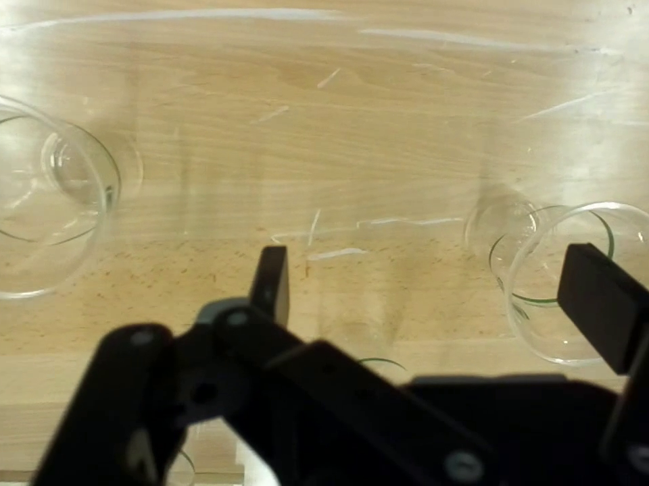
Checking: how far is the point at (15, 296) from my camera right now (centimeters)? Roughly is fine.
About 36 cm from the camera.

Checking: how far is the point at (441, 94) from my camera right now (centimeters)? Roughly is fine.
About 33 cm from the camera.

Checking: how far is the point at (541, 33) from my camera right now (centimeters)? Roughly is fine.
About 32 cm from the camera.

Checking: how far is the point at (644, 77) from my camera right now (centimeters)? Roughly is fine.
About 33 cm from the camera.

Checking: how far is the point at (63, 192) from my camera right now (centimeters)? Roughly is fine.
About 34 cm from the camera.

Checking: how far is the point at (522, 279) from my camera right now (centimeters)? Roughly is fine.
About 38 cm from the camera.

